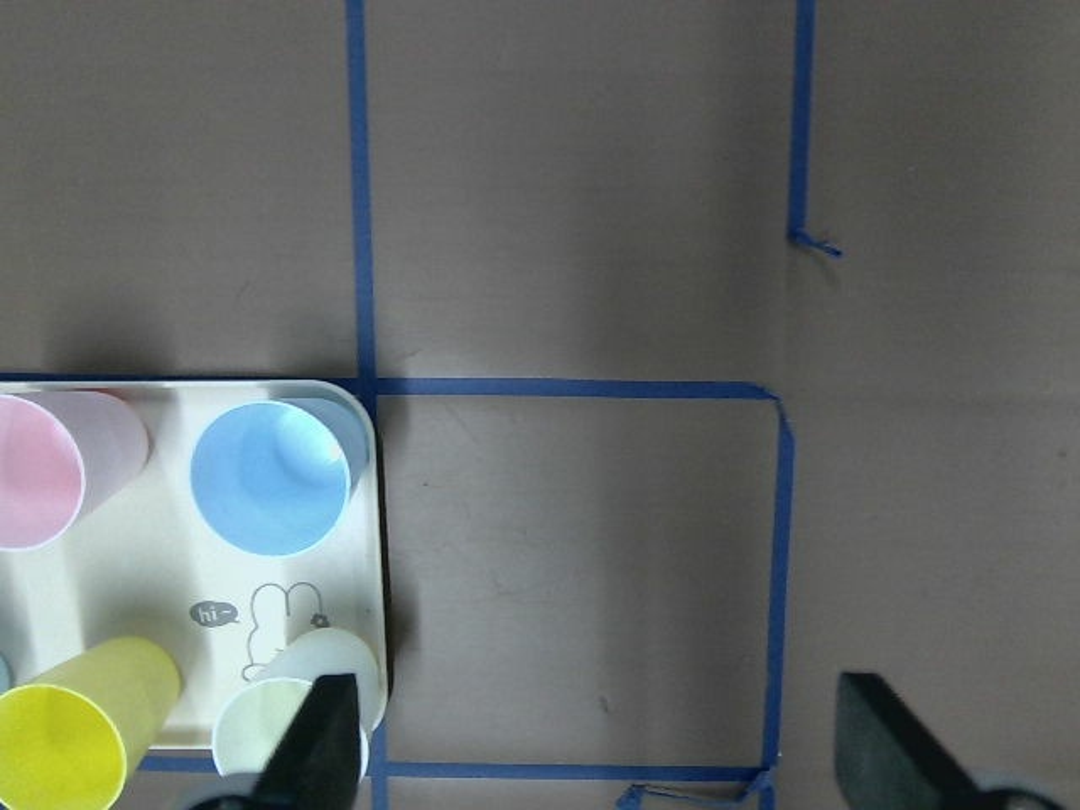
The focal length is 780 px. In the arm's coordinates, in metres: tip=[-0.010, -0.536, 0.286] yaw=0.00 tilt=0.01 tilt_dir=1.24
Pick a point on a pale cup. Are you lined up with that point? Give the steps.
Pale cup: pixel (270, 723)
Spot straight below the gripper: (568, 455)
Error right in the image ~ -0.170 m
Error up in the image ~ -0.142 m
Image right, in the arm's axes = (cos(yaw), sin(yaw)) = (cos(0.00), sin(0.00)) = (1.000, 0.000)
Image up, in the arm's axes = (-sin(yaw), cos(yaw)) = (0.000, 1.000)
Move = error right * image right + error up * image up = -0.170 * (1.000, 0.000) + (-0.142) * (0.000, 1.000) = (-0.170, -0.142) m
New position = tip + move = (-0.010, -0.536) + (-0.170, -0.142) = (-0.180, -0.678) m
Distance to move = sqrt((-0.170)**2 + (-0.142)**2) = 0.222 m
Lined up (within 0.02 m)? 0.222 >= 0.02, so no
